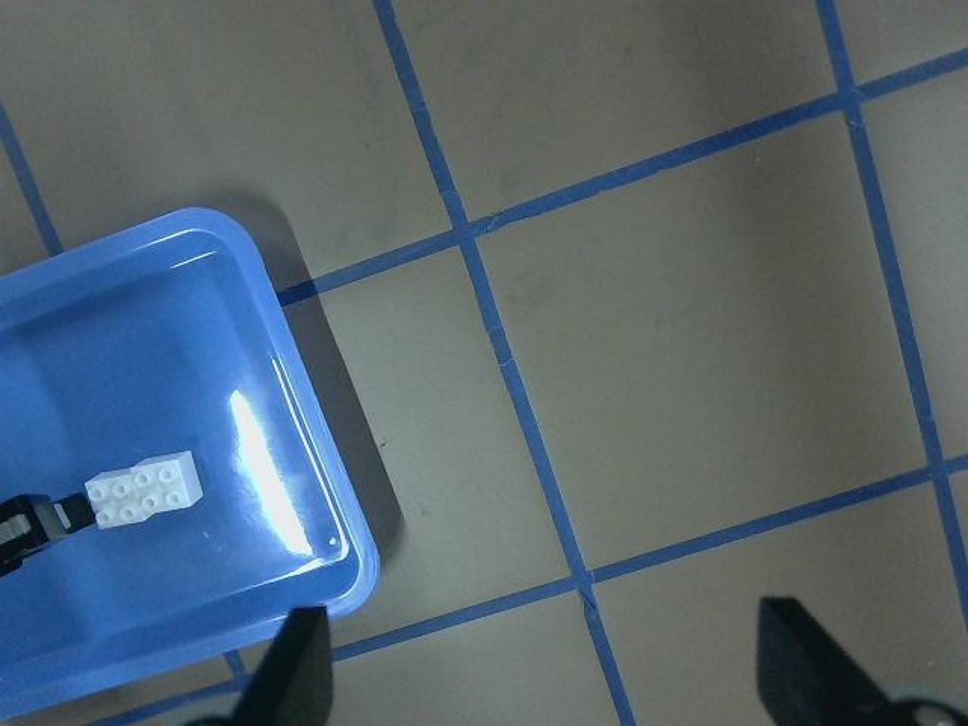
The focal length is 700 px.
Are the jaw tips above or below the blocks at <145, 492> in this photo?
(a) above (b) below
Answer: (b)
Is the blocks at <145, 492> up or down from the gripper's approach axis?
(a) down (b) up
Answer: (a)
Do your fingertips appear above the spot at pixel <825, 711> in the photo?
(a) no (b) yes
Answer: (b)
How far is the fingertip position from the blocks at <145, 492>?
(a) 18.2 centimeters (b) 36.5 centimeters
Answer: (b)
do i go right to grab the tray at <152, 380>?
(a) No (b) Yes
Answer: (a)
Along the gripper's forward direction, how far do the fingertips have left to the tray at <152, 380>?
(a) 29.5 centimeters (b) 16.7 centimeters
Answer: (a)
